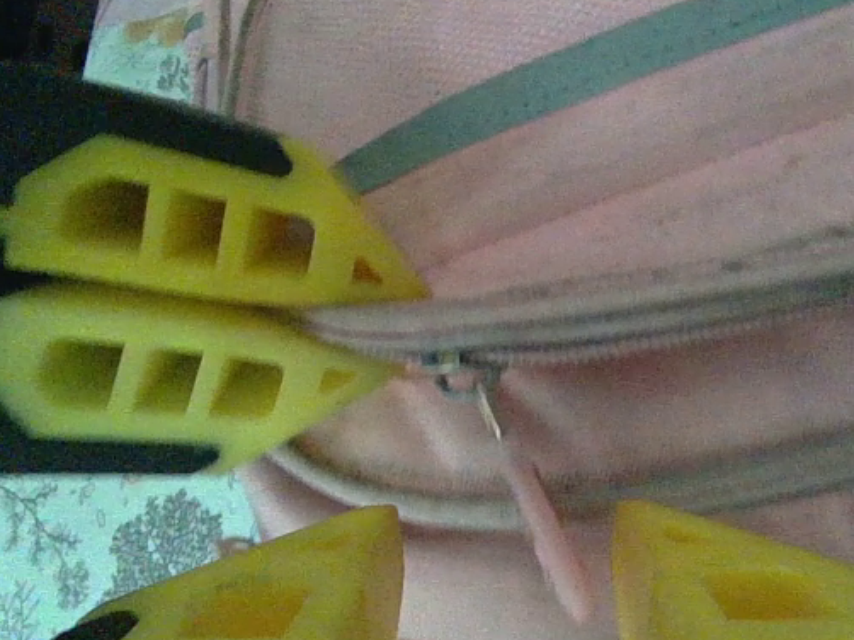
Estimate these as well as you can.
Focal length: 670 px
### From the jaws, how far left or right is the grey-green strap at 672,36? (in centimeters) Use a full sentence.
The TCP must translate sideways to align with the grey-green strap at 672,36, by 3.1 cm right.

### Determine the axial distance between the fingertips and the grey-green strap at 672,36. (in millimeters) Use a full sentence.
Depth-wise, along the approach, the grey-green strap at 672,36 lies in front of the fingers by 58 mm.

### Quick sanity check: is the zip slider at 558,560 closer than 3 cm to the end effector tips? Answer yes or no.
Yes.

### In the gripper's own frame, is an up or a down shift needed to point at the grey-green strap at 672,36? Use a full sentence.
In the gripper frame, the vertical direction toward the grey-green strap at 672,36 is up.

